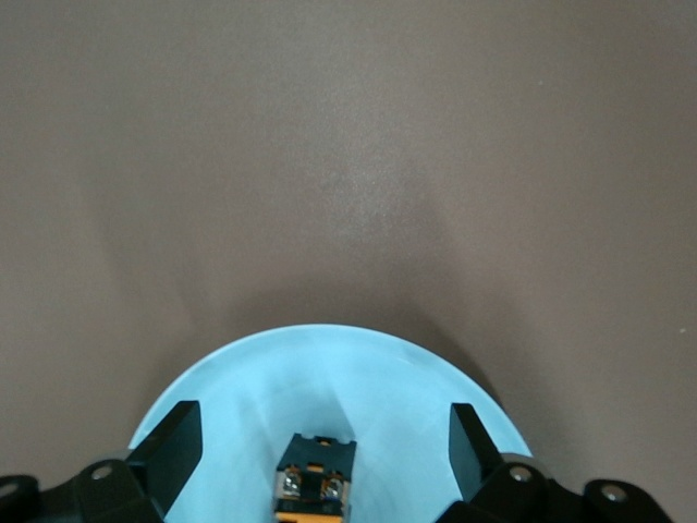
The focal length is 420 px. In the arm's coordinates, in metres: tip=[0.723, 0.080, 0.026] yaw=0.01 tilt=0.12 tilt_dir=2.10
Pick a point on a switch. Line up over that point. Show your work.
Switch: pixel (317, 476)
Where the gripper would land: (332, 406)
Gap right in the picture ≈ -0.003 m
Gap up in the picture ≈ -0.019 m
Picture right, in the arm's axes = (cos(yaw), sin(yaw)) = (cos(0.01), sin(0.01)) = (1.000, 0.010)
Picture up, in the arm's axes = (-sin(yaw), cos(yaw)) = (-0.010, 1.000)
Move = gap right × picture right + gap up × picture up = -0.003 × (1.000, 0.010) + (-0.019) × (-0.010, 1.000) = (-0.003, -0.019) m
New position = tip + move = (0.723, 0.080) + (-0.003, -0.019) = (0.720, 0.061) m
Distance to move = √((-0.003)² + (-0.019)²) = 0.019 m
Lined up already (within 0.02 m)? 0.019 < 0.02, so yes
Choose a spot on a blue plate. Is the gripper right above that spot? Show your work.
Blue plate: pixel (327, 371)
Where the gripper would land: (332, 406)
Gap right in the picture ≈ -0.002 m
Gap up in the picture ≈ 0.016 m
Picture right, in the arm's axes = (cos(yaw), sin(yaw)) = (cos(0.01), sin(0.01)) = (1.000, 0.010)
Picture up, in the arm's axes = (-sin(yaw), cos(yaw)) = (-0.010, 1.000)
Move = gap right × picture right + gap up × picture up = -0.002 × (1.000, 0.010) + 0.016 × (-0.010, 1.000) = (-0.002, 0.016) m
New position = tip + move = (0.723, 0.080) + (-0.002, 0.016) = (0.721, 0.096) m
Distance to move = √((-0.002)² + 0.016²) = 0.016 m
Lined up (within 0.02 m)? 0.016 < 0.02, so yes
